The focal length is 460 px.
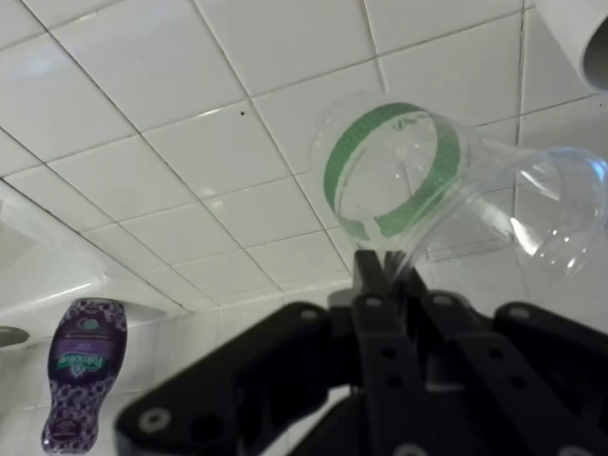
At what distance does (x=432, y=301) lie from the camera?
128 millimetres

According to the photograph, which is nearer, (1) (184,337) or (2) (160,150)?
(2) (160,150)

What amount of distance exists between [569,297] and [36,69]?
644 millimetres

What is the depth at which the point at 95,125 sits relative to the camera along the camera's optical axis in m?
0.42

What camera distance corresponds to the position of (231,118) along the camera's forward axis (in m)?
0.43

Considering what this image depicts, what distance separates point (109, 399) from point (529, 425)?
80.1cm

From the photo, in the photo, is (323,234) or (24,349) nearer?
(323,234)

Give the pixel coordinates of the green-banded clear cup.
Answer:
(447,171)

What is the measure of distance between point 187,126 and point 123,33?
0.331 ft

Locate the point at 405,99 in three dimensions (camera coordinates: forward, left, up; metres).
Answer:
(0.417, -0.090, 0.116)

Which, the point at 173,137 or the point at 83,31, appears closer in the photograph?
the point at 83,31

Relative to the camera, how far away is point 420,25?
35.7 centimetres

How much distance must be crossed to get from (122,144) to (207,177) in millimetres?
90

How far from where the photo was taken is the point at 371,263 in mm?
157

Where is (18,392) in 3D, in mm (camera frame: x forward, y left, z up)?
(831, 513, -297)

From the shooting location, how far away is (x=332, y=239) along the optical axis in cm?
61.0

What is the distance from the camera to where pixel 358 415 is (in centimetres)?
8.8

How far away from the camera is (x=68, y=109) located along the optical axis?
40.6 cm
